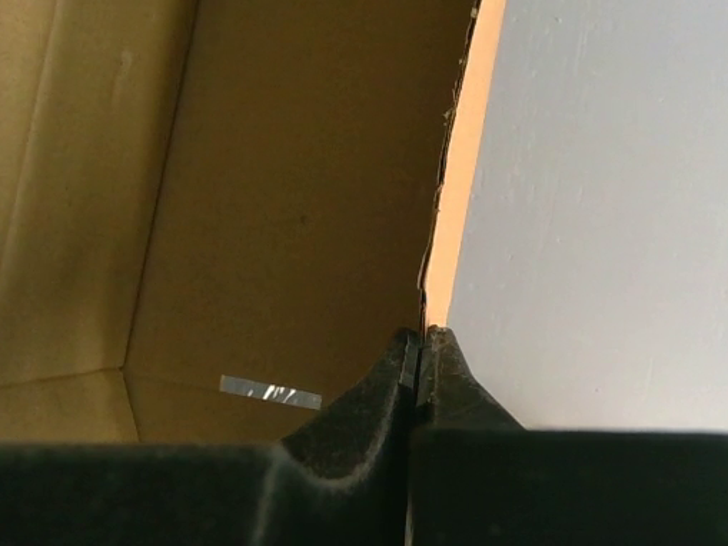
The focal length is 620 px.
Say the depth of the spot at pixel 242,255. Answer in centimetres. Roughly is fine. Maybe 19cm.
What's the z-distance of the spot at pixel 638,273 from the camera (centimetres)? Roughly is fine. Approximately 55cm.
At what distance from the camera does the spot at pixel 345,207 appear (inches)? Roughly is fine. Maybe 7in.
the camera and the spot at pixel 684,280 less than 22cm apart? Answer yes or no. No.
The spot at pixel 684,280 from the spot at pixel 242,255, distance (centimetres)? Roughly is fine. That's roughly 48cm.
